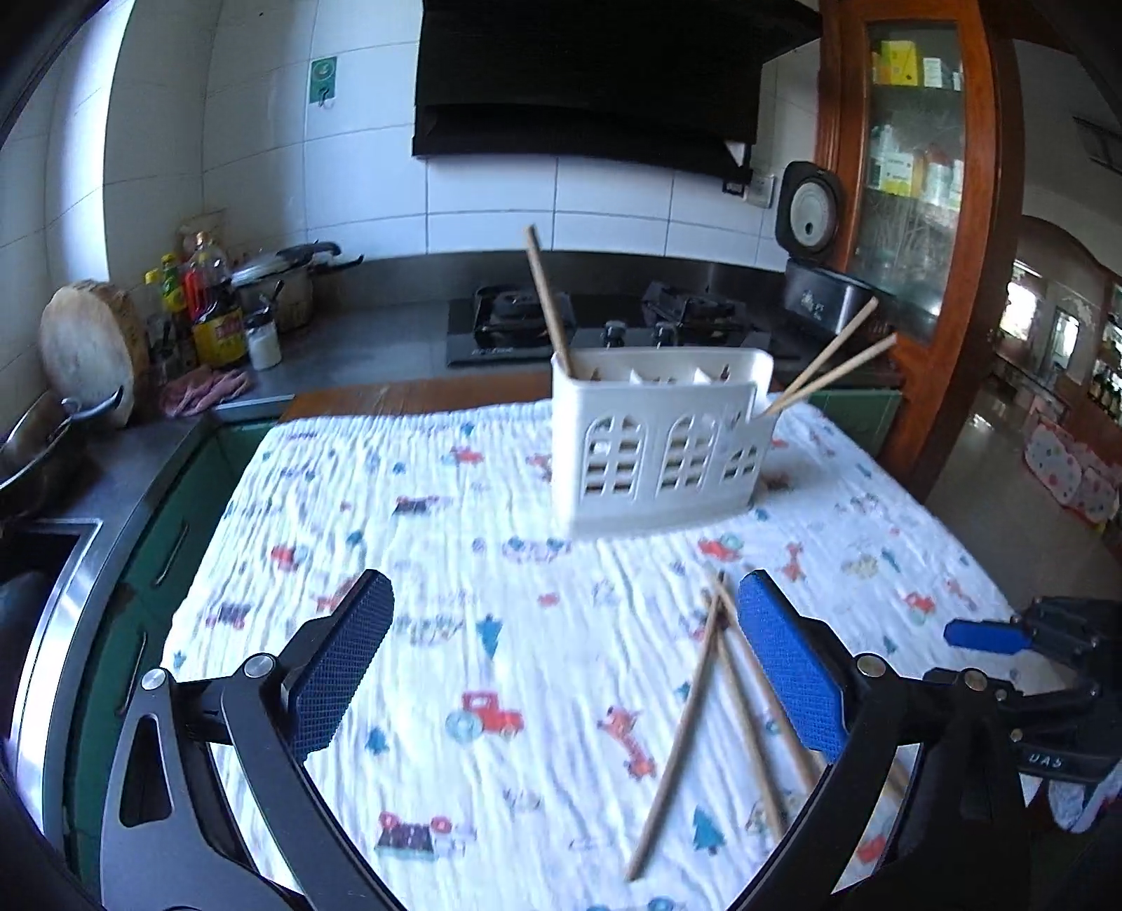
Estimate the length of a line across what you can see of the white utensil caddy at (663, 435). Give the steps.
True size ≈ 15.5 cm
Edge pixels: (662, 348), (666, 529)
Apparent size = √((666 - 662)² + (529 - 348)²) = 181 px
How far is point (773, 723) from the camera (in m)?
0.21
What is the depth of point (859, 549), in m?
0.34
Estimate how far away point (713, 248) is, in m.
1.14
